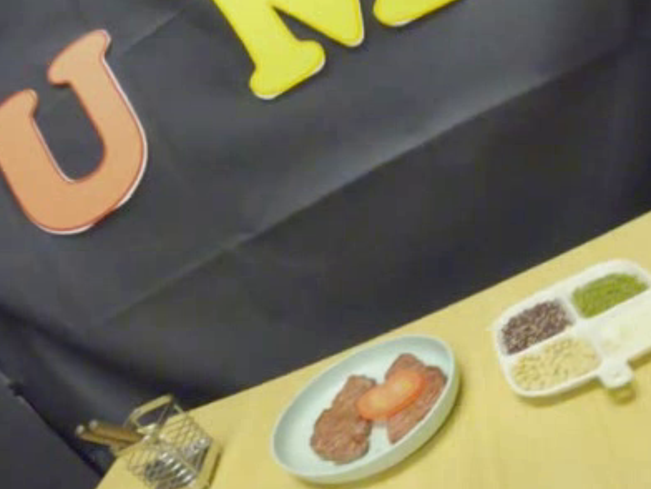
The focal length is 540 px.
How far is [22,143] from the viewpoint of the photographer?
811 mm

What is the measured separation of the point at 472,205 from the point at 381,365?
1.022ft

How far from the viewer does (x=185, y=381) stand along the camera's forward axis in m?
0.878

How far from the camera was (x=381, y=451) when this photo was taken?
1.420 feet

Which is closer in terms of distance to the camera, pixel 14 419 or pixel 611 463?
pixel 611 463

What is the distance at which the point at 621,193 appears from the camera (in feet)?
2.332

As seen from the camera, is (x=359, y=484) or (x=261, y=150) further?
(x=261, y=150)

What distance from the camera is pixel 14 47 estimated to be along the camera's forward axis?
0.774 metres

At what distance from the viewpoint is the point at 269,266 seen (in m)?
0.811

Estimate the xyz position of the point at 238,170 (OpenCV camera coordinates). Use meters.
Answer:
(-0.130, -0.126, 0.783)

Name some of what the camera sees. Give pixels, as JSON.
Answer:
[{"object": "small wire holder", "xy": [160, 448]}]

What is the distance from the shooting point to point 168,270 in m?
0.833

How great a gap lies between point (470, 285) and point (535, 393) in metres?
0.394

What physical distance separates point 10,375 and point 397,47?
93.1 cm

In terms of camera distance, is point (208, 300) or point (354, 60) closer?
point (354, 60)

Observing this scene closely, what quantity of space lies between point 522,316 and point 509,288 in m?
0.113

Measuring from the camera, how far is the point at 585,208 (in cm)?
72.4

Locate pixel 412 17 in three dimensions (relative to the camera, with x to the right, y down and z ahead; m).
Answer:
(0.118, -0.371, 0.689)
